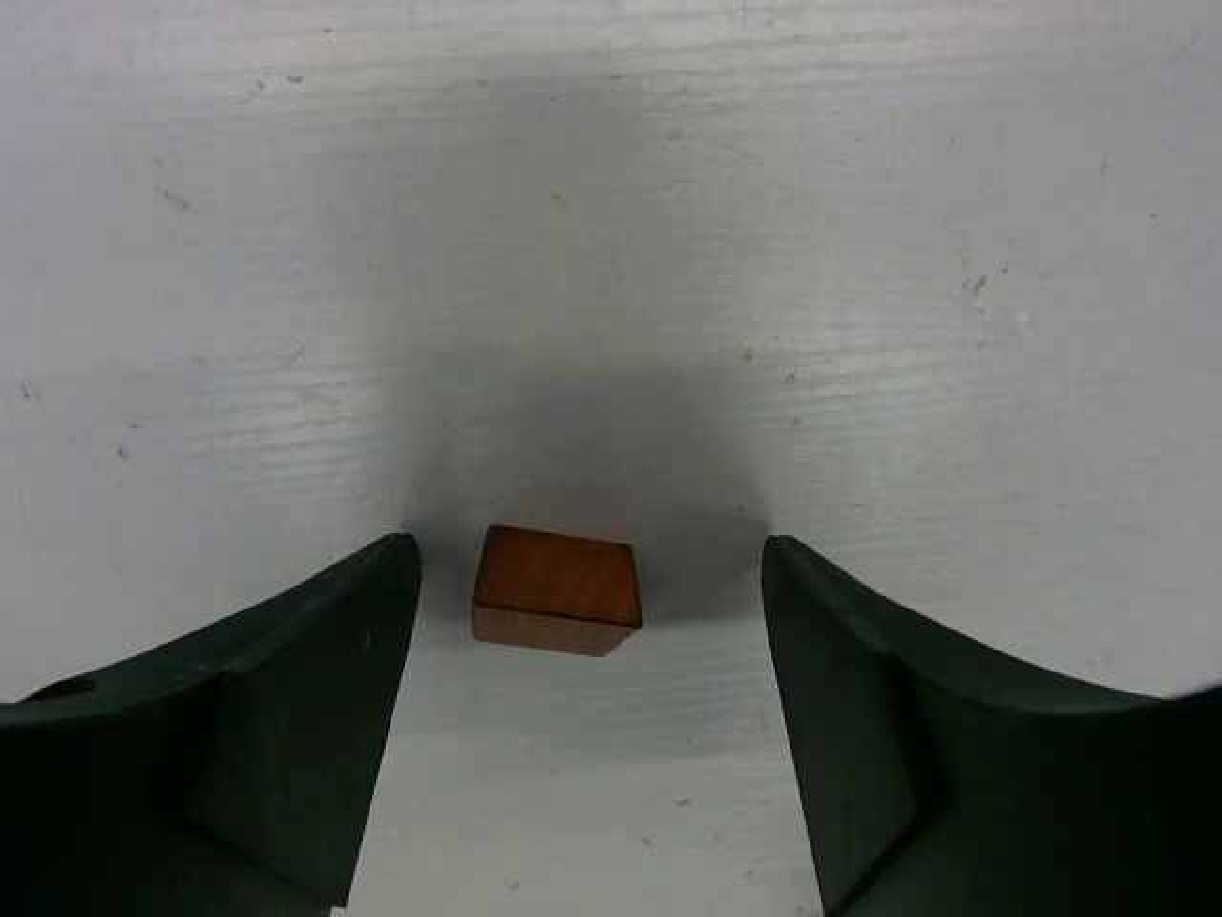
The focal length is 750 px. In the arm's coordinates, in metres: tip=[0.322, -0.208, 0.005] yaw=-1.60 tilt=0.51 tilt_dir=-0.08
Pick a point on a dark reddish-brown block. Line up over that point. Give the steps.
Dark reddish-brown block: at (556, 587)
Spot straight below the gripper: (582, 587)
Offset right in the picture: about -0.005 m
Offset up in the picture: about 0.003 m
Picture right, in the arm's axes = (cos(yaw), sin(yaw)) = (cos(-1.60), sin(-1.60)) = (-0.029, -1.000)
Picture up, in the arm's axes = (-sin(yaw), cos(yaw)) = (1.000, -0.029)
Move = offset right * picture right + offset up * picture up = -0.005 * (-0.029, -1.000) + 0.003 * (1.000, -0.029) = (0.003, 0.005) m
Target = tip + move = (0.322, -0.208) + (0.003, 0.005) = (0.325, -0.203) m
Length of the move = sqrt(0.003^2 + 0.005^2) = 0.006 m
Already lined up (within 0.02 m)? 0.006 < 0.02, so yes
